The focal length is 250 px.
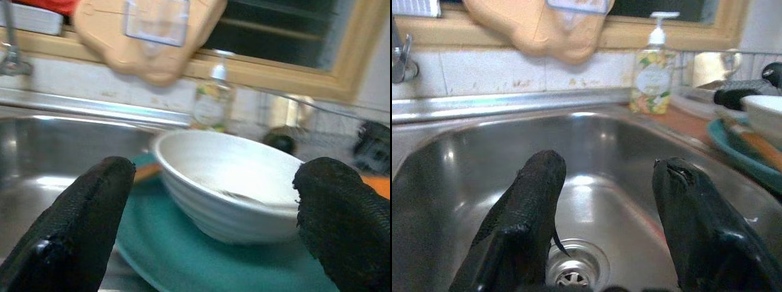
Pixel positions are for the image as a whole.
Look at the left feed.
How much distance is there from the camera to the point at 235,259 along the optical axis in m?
0.200

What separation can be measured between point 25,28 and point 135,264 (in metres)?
0.649

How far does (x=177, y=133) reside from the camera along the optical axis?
269 millimetres

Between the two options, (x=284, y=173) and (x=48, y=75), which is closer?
(x=284, y=173)

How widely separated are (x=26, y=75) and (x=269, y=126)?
0.567 metres

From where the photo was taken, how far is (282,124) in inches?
20.75

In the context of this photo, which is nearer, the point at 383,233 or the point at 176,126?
the point at 383,233

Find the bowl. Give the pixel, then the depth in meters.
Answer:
(227, 182), 0.288 meters

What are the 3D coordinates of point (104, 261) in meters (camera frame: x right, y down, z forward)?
(-0.027, 0.034, 0.075)

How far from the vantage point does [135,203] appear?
0.732 ft

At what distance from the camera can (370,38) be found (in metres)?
0.620

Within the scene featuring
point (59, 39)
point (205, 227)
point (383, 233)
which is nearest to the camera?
point (383, 233)

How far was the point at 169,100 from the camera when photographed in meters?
0.618

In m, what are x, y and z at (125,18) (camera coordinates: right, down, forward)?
(-0.142, -0.260, 0.505)

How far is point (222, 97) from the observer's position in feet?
1.599

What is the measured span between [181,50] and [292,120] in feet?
0.951

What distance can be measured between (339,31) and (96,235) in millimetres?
798

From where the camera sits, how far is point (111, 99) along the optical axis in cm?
60.8
